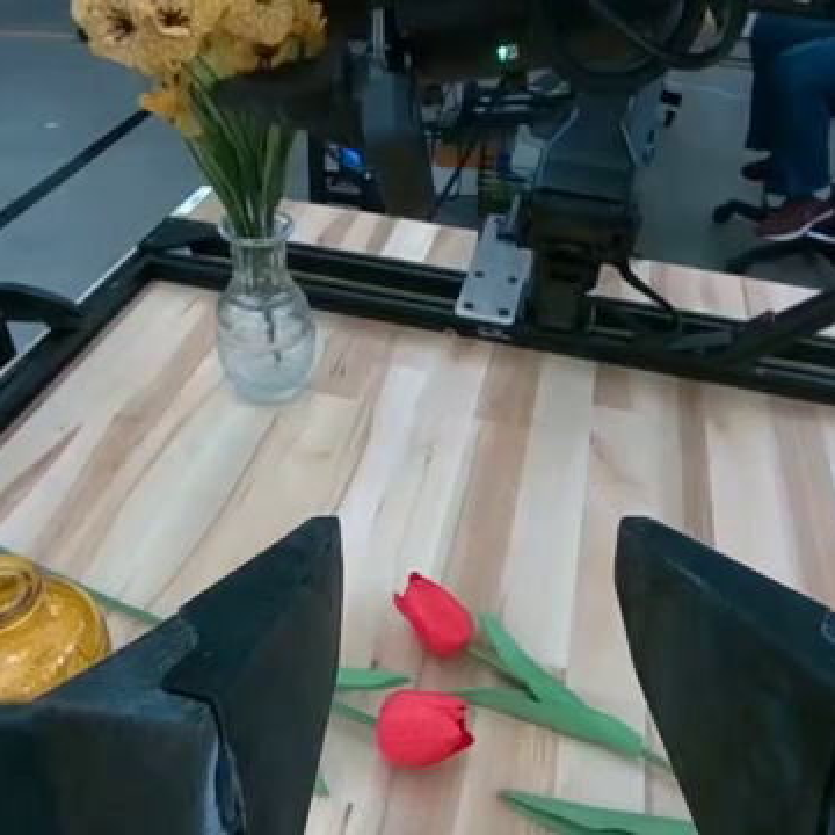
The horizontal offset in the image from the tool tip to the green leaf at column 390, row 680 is 22 mm to the left.
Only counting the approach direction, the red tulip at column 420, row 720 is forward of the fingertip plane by 189 mm.
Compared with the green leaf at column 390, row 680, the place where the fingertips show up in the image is higher.
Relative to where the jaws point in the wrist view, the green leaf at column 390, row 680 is 207 mm down.
